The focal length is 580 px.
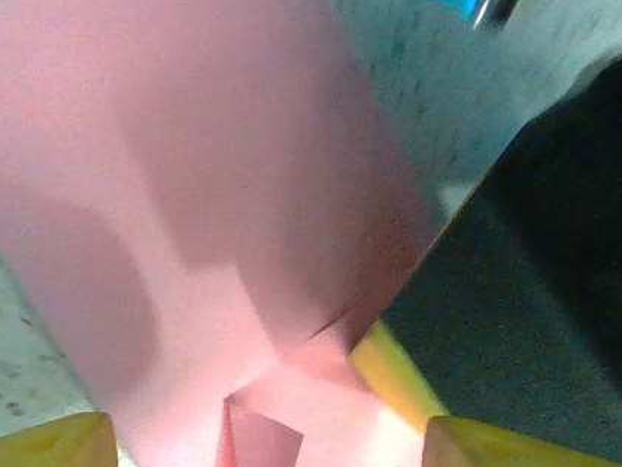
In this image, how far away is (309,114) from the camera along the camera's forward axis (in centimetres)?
15.2

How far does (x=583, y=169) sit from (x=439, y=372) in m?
0.047

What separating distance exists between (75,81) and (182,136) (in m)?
0.027

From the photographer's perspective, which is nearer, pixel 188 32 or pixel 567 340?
pixel 567 340

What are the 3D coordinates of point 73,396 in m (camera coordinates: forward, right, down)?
(0.129, -0.054, 0.037)

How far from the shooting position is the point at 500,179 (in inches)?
4.12

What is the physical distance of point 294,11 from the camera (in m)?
0.151

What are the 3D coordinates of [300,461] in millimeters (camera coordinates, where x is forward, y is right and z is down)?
(151, -3, 60)

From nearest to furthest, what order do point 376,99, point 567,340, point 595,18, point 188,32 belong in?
1. point 567,340
2. point 188,32
3. point 376,99
4. point 595,18

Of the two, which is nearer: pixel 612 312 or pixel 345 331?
pixel 612 312

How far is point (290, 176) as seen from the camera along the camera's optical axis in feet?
0.492

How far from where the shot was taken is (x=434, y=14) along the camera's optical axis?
168 millimetres

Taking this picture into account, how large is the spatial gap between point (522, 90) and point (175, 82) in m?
0.106

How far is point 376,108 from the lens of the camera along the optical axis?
0.160 metres

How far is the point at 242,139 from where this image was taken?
0.145 m

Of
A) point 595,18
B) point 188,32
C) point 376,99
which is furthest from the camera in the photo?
point 595,18

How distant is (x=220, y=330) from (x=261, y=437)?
0.030 metres

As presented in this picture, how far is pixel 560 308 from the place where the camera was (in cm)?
10.3

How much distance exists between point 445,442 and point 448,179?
9.8 centimetres

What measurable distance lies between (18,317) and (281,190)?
2.73 inches

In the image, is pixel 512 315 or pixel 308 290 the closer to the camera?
pixel 512 315

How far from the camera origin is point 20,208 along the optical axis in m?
0.124

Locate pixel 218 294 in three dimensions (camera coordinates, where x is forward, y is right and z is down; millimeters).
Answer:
(142, -23, 15)
